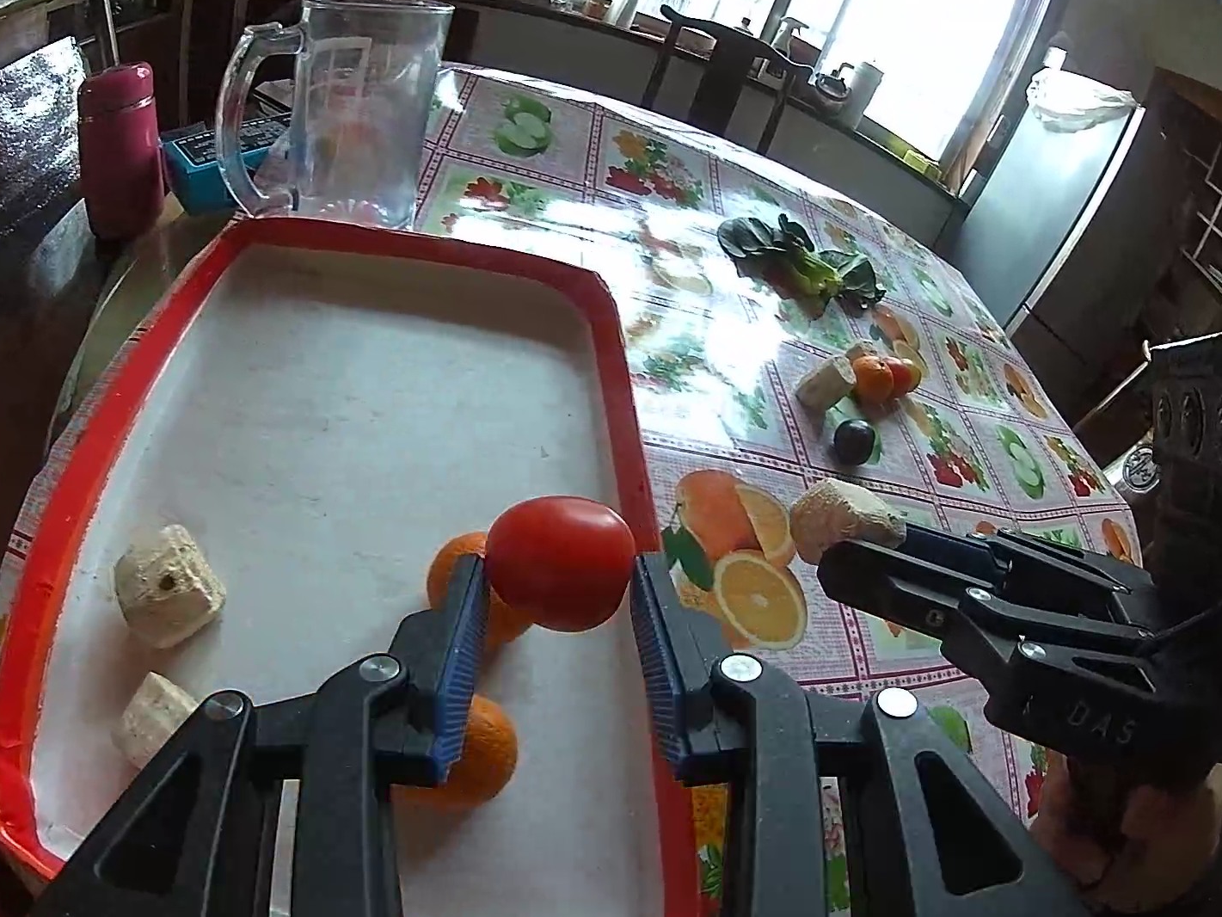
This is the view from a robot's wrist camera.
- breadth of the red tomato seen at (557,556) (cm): 3.2
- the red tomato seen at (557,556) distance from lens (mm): 107
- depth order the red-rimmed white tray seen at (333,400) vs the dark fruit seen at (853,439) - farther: dark fruit
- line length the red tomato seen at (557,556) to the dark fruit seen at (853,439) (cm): 24.2
